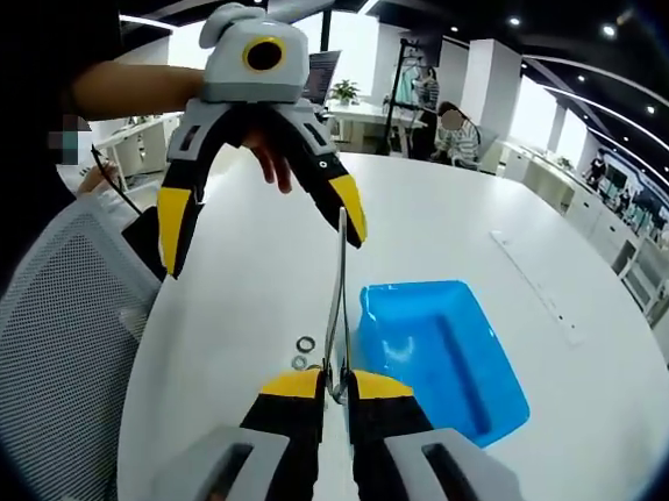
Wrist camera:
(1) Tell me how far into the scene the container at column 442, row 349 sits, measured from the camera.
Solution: Around 23.0 cm.
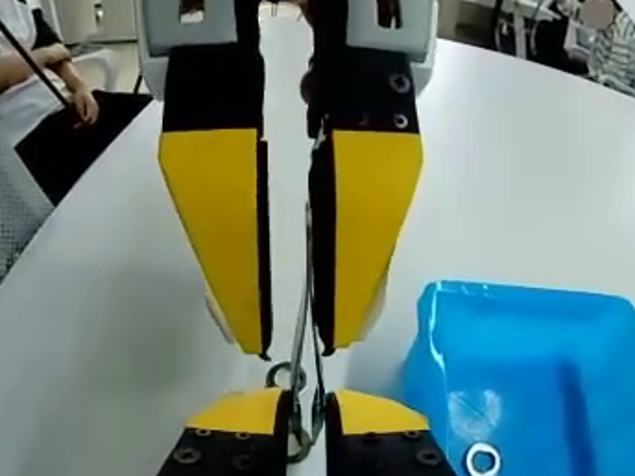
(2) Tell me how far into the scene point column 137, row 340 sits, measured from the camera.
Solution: Around 18.2 cm.
